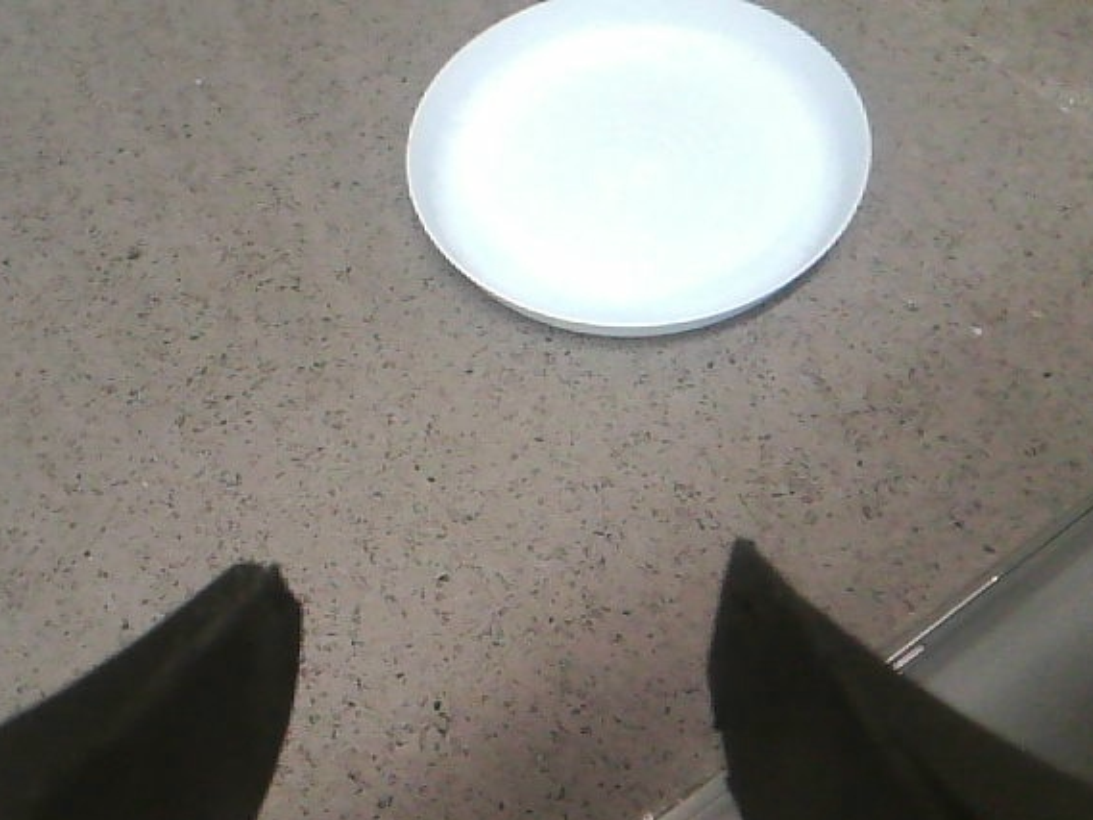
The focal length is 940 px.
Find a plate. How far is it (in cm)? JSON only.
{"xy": [632, 168], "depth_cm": 38.9}
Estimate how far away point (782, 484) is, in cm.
31.7
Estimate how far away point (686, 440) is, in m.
0.328
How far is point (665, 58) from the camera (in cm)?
41.6
